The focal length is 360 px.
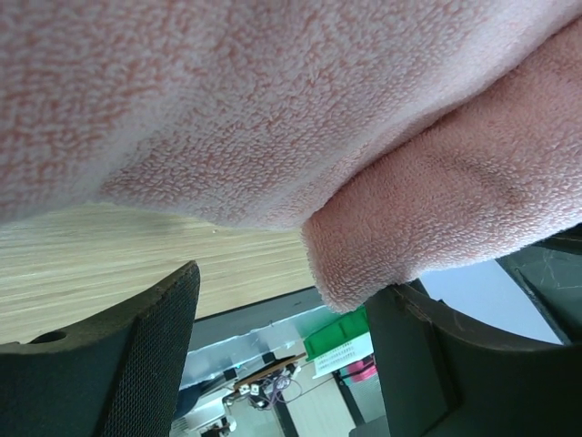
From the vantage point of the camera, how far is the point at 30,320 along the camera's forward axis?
0.169 m

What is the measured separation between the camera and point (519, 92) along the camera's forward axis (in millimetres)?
101

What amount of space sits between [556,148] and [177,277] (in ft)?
0.386

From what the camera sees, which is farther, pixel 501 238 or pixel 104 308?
pixel 104 308

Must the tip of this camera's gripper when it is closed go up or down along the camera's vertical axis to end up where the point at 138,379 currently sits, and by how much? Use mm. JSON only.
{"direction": "down", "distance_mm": 20}

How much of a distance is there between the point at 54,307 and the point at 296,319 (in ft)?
1.429

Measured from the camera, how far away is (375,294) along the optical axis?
0.125m

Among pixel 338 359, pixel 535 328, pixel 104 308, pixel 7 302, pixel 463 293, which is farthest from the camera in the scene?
pixel 338 359

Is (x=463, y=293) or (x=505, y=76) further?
(x=463, y=293)

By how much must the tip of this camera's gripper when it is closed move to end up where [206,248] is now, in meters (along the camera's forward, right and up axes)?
(0.039, -0.041, 0.003)

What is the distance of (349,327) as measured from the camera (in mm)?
880

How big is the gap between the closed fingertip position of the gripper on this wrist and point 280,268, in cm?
14.6

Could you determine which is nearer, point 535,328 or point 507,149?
point 507,149

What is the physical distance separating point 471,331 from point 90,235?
12.6 cm

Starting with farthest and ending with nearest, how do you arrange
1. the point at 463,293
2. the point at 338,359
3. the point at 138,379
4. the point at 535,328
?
the point at 338,359 > the point at 463,293 > the point at 535,328 > the point at 138,379

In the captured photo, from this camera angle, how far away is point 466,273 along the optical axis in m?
0.819

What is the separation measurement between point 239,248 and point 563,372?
176 millimetres

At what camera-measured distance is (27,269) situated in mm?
130

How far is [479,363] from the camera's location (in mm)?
60

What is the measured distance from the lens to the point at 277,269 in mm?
292

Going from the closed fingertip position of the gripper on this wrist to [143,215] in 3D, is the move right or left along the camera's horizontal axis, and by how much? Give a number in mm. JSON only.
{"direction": "left", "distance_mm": 53}

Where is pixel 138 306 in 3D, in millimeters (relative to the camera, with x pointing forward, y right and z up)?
(91, -39, -22)

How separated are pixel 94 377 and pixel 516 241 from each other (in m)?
0.112

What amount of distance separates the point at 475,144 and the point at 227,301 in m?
0.258

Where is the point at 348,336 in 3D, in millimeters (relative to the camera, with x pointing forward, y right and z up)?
(876, 140, -284)

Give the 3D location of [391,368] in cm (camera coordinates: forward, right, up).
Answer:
(10.8, 3.0, -4.5)

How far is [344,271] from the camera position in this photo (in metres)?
0.120
